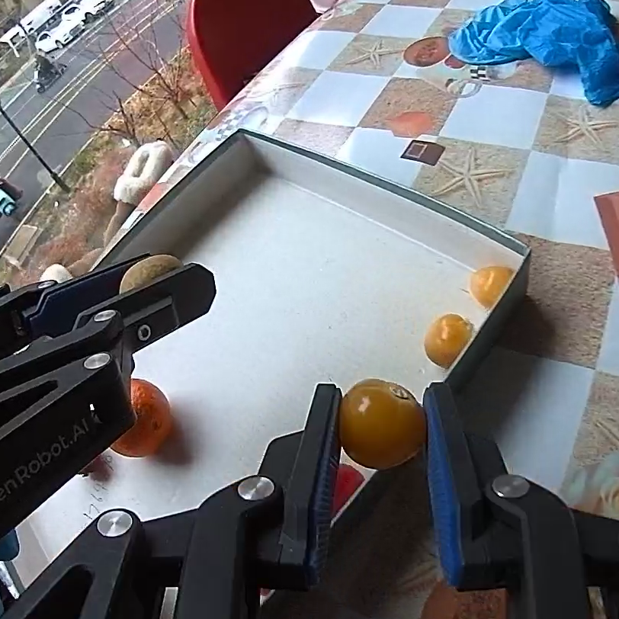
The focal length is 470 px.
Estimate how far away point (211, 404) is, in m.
0.218
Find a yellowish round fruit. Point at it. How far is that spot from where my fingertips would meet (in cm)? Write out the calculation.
Where the fingertips would meet: pixel (383, 411), depth ≈ 12.9 cm
Yellowish round fruit: pixel (380, 415), depth ≈ 10.9 cm
Forward = object depth - fingertip depth = 10.9 - 12.9 = -2.0 cm
Right of the fingertips ≈ -0.1 cm
Down from the fingertips ≈ -0.5 cm
Distance = sqrt(forward^2 + right^2 + down^2) = sqrt((-2.0)^2 + (-0.1)^2 + (-0.5)^2) = 2.1 cm
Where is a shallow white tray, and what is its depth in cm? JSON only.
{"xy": [334, 264], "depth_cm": 25.1}
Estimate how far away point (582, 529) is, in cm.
6.9
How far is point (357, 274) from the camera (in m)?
0.244
